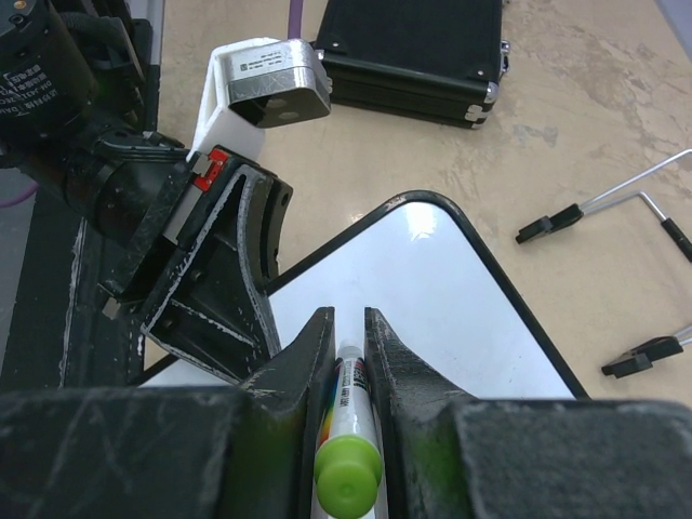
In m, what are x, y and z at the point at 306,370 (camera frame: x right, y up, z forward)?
(-0.010, -0.022, 0.092)

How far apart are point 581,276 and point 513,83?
0.262m

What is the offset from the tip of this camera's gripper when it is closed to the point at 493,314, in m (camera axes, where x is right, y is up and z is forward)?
(0.067, -0.004, 0.051)

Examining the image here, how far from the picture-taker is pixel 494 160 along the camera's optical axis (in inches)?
19.01

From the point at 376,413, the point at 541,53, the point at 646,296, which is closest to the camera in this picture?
the point at 376,413

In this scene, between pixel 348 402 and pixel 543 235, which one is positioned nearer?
pixel 348 402

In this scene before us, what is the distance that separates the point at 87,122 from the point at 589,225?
0.462 meters

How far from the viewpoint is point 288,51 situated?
0.610 feet

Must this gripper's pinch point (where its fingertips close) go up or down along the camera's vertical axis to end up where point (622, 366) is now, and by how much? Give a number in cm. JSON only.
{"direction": "down", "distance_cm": 7.0}

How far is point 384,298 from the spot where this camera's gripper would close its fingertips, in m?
0.065

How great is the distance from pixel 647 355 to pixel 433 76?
1.120 feet

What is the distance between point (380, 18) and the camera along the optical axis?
474 millimetres

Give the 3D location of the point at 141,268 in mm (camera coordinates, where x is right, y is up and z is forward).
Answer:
(-102, -1, 202)

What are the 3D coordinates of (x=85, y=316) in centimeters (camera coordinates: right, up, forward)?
(-24.0, -4.4, 37.5)

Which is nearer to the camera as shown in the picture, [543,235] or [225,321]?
[225,321]

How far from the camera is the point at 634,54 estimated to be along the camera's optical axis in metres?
0.570

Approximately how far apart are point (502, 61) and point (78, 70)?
16.78 inches

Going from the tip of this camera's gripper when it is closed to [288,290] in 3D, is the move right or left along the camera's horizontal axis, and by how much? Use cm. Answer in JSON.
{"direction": "left", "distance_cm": 3.4}

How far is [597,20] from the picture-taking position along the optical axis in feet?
1.945

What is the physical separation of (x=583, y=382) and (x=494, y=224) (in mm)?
175

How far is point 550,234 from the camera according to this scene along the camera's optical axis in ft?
1.475

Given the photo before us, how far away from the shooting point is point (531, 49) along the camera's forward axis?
22.01 inches

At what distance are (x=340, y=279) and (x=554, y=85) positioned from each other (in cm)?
47.5

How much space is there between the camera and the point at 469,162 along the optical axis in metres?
0.479

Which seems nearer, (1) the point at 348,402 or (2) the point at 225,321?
(1) the point at 348,402

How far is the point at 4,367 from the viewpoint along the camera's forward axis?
1.157 feet

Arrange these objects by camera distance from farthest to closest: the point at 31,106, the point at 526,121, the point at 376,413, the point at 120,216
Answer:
the point at 526,121 → the point at 120,216 → the point at 31,106 → the point at 376,413
